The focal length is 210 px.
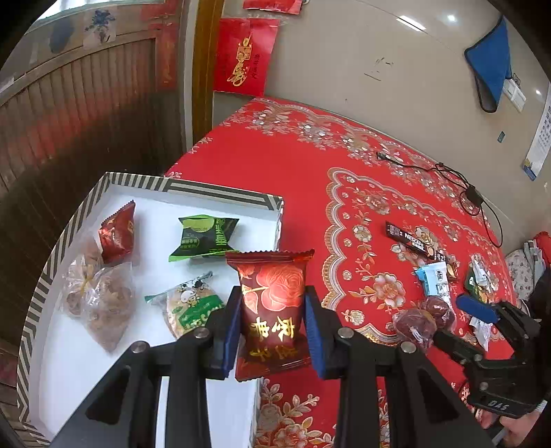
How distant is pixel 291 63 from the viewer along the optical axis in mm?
480

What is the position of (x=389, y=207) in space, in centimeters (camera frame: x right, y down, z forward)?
(18.4, -2.8, 31.0)

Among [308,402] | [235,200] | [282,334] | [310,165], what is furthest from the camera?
[310,165]

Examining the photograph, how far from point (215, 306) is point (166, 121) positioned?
556 mm

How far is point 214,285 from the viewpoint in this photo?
0.584 ft

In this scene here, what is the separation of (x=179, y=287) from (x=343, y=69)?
25.04 inches

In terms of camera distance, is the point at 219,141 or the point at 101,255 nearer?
the point at 101,255

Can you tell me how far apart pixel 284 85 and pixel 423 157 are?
483 millimetres

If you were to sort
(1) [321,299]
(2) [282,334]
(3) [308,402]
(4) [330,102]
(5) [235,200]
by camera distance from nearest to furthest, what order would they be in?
(2) [282,334]
(3) [308,402]
(1) [321,299]
(5) [235,200]
(4) [330,102]

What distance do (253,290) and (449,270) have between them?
305mm

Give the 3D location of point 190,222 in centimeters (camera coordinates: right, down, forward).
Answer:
(-7.7, -0.2, 18.2)

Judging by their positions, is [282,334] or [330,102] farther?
[330,102]

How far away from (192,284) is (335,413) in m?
0.166

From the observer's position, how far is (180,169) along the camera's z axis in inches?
10.76

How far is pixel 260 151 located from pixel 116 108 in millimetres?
318

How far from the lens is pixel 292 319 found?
100 millimetres

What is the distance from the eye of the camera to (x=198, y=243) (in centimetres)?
17.1

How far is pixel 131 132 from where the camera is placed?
1.213 feet

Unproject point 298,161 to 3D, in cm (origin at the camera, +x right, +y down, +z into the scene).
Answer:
(3.8, -10.1, 33.3)

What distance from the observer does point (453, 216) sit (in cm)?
36.2

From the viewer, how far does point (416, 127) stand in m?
0.517

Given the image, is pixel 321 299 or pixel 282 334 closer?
pixel 282 334

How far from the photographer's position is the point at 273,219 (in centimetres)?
23.2
